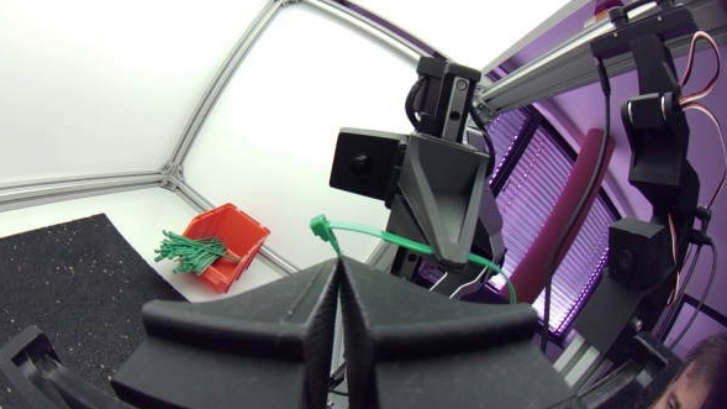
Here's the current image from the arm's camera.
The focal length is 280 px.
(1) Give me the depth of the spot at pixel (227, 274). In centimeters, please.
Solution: 60.8
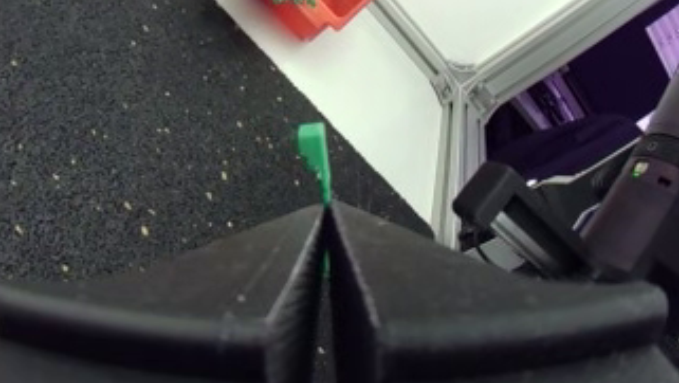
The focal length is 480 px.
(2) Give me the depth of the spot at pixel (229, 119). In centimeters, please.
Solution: 39.9
